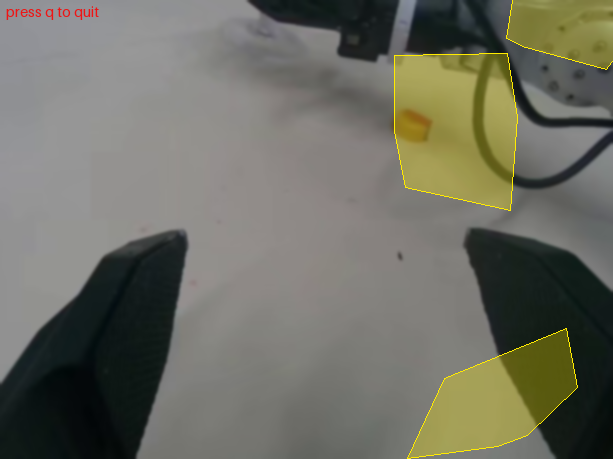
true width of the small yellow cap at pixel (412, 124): 0.030m.
